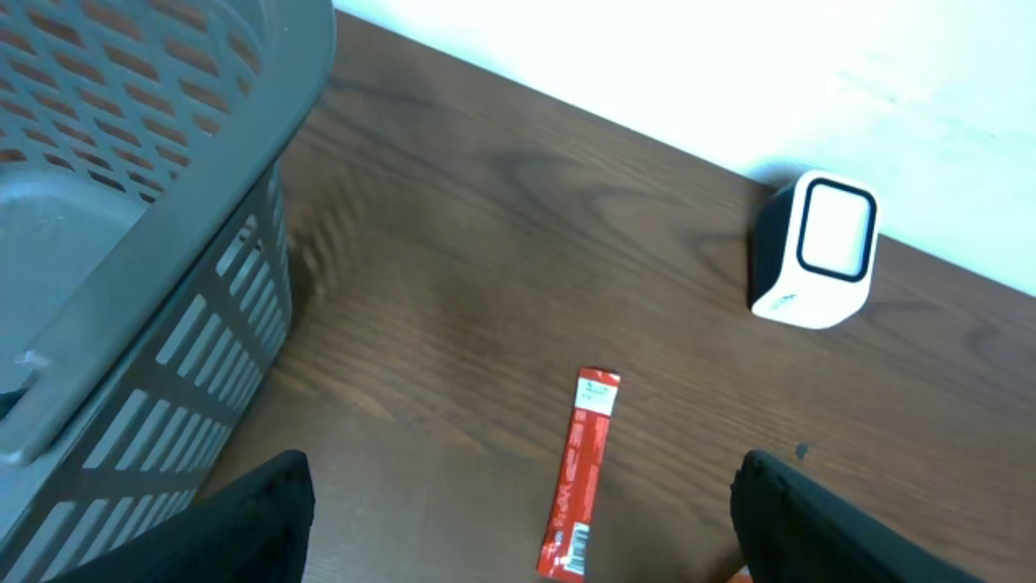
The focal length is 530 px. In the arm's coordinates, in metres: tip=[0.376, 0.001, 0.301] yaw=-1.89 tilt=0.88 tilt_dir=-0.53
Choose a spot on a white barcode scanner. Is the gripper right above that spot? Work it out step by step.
White barcode scanner: pixel (815, 234)
Spot straight below the gripper: (409, 503)
Error right in the picture: about 0.320 m
Error up in the picture: about 0.220 m
Picture right, in the arm's axes = (cos(yaw), sin(yaw)) = (cos(-1.89), sin(-1.89)) = (-0.314, -0.949)
Picture up, in the arm's axes = (-sin(yaw), cos(yaw)) = (0.949, -0.314)
Move = error right * picture right + error up * picture up = 0.320 * (-0.314, -0.949) + 0.220 * (0.949, -0.314) = (0.108, -0.373) m
Target = tip + move = (0.376, 0.001) + (0.108, -0.373) = (0.484, -0.372) m
Length of the move = sqrt(0.108^2 + (-0.373)^2) = 0.388 m
Lined up (within 0.02 m)? 0.388 >= 0.02, so no
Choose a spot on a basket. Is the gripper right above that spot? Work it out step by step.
Basket: pixel (159, 89)
Spot straight below the gripper: (409, 503)
Error right in the picture: about -0.145 m
Error up in the picture: about 0.178 m
Picture right, in the arm's axes = (cos(yaw), sin(yaw)) = (cos(-1.89), sin(-1.89)) = (-0.314, -0.949)
Picture up, in the arm's axes = (-sin(yaw), cos(yaw)) = (0.949, -0.314)
Move = error right * picture right + error up * picture up = -0.145 * (-0.314, -0.949) + 0.178 * (0.949, -0.314) = (0.214, 0.082) m
Target = tip + move = (0.376, 0.001) + (0.214, 0.082) = (0.590, 0.083) m
Length of the move = sqrt(0.214^2 + 0.082^2) = 0.229 m
Lined up (within 0.02 m)? 0.229 >= 0.02, so no
